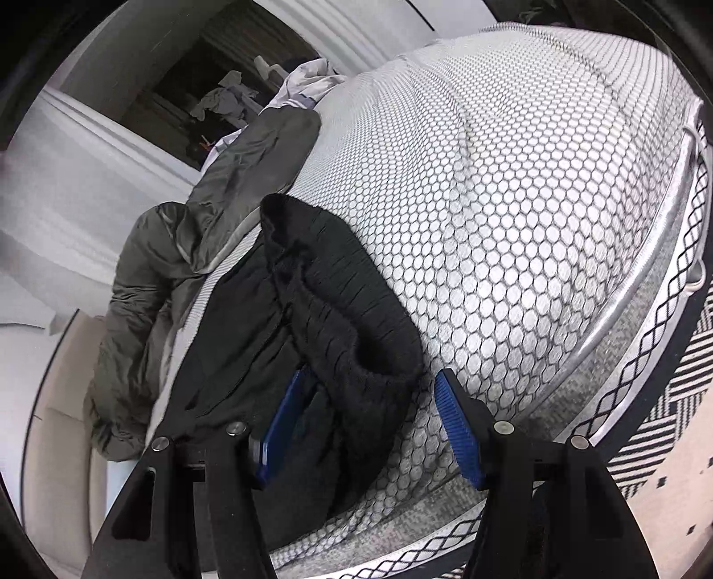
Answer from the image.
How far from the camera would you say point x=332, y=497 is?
It's 0.129 meters away.
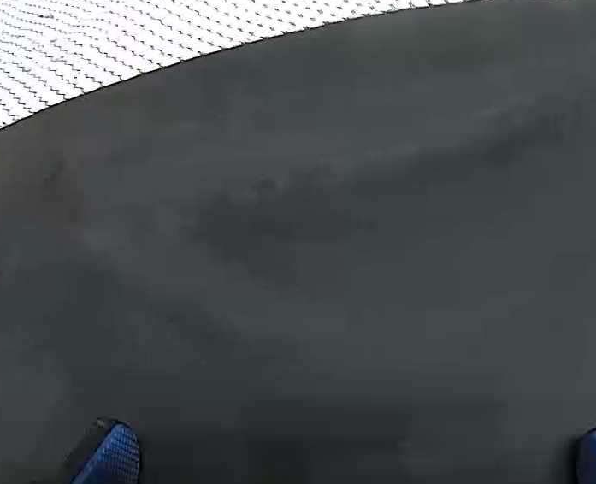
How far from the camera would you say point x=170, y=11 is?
It's 0.315 meters away.
